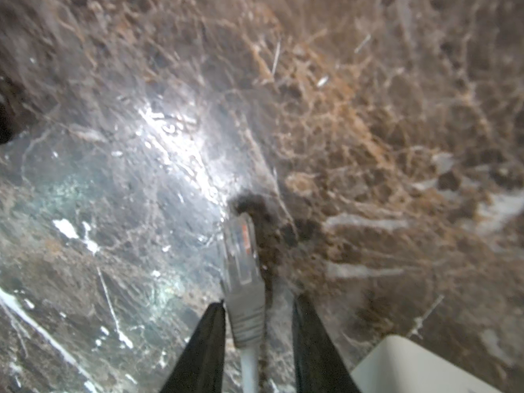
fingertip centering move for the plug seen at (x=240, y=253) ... 0.2 inches left; 1.1 inches up.
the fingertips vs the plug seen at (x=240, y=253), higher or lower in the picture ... Lower.
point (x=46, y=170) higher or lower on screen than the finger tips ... Higher.
